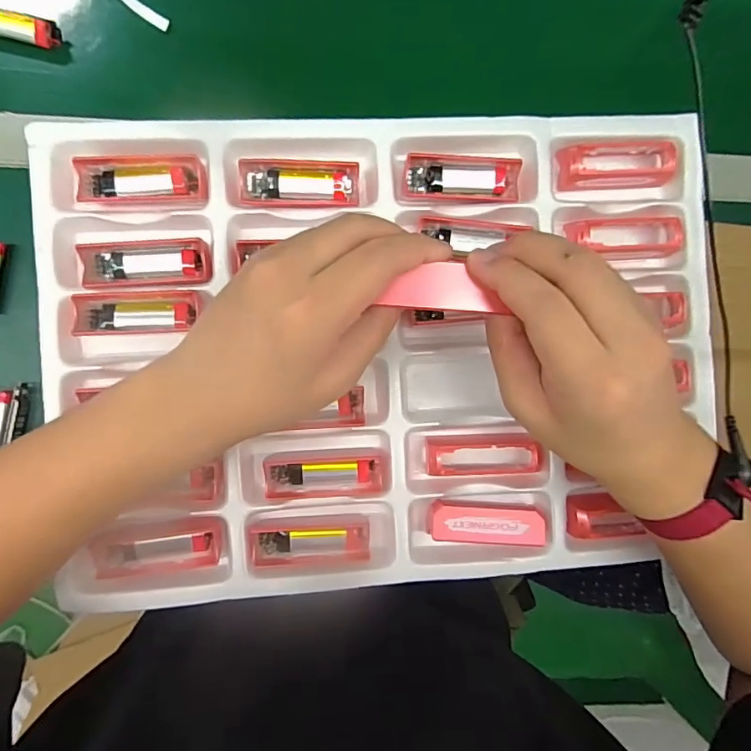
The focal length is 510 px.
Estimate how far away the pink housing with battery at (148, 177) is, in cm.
33.3
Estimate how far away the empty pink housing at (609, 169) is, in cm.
36.1
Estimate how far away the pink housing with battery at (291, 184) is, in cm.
34.2
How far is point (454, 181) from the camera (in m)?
0.346
